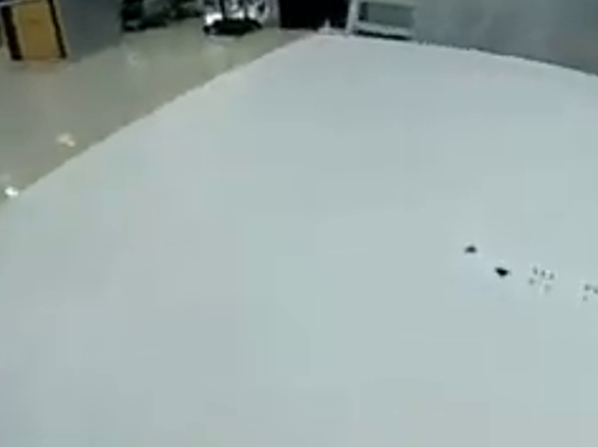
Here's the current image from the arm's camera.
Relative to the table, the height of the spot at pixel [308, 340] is 0.00 m.
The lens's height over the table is 0.25 m.
